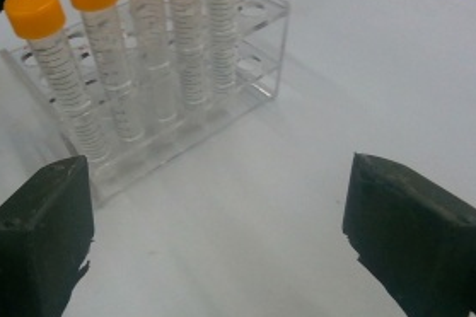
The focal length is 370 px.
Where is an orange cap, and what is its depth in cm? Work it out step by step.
Position in the image: (33, 7)
Endpoints: (13, 23), (58, 0)
Apparent size = √((58 − 13)² + (23 − 0)²) = 51 px
Physical size ≈ 1.9 cm
Depth = focal length × physical size / apparent size = 370 × 1.9 / 51 = 13.8 cm
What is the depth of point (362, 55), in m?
0.301
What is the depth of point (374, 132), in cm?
24.9
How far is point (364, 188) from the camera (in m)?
0.091
